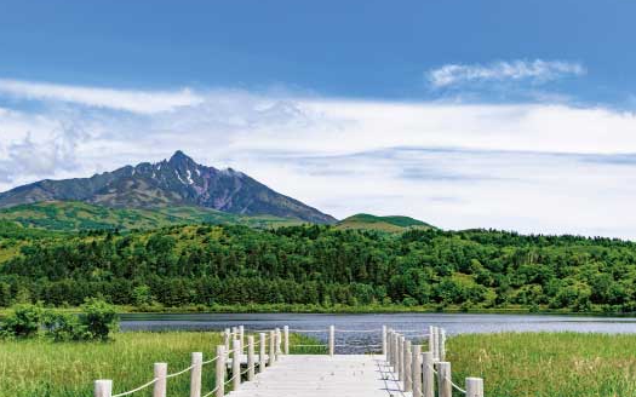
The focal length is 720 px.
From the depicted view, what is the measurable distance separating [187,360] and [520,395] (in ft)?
36.3

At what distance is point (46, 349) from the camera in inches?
903

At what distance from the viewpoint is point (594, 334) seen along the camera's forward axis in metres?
30.6

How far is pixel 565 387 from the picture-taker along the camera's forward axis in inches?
487

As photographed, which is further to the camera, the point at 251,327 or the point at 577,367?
the point at 251,327

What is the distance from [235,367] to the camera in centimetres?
1713

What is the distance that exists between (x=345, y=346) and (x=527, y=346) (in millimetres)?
15635

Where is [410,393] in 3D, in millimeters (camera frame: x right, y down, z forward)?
(2013, 4286, 15663)

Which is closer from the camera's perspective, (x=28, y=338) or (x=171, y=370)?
(x=171, y=370)

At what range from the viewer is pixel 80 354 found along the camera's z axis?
2036 cm

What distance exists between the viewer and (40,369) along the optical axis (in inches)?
643

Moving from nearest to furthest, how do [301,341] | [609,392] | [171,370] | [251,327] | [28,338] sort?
1. [609,392]
2. [171,370]
3. [28,338]
4. [301,341]
5. [251,327]

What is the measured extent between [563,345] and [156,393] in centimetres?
1833

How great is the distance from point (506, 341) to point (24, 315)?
1912 cm

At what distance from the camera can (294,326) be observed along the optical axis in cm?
6770

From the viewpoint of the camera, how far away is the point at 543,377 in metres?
14.1

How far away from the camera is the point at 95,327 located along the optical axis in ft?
96.4

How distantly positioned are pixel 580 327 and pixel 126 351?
47.4 m

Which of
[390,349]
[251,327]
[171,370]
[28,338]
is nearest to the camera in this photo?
[171,370]

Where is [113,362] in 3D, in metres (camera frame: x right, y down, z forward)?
(-5.15, 4.14, 18.12)

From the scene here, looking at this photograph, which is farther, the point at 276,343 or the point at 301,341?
the point at 301,341

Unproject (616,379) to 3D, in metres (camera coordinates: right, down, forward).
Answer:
(5.58, 3.40, 13.38)

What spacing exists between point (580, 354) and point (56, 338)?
63.9 feet
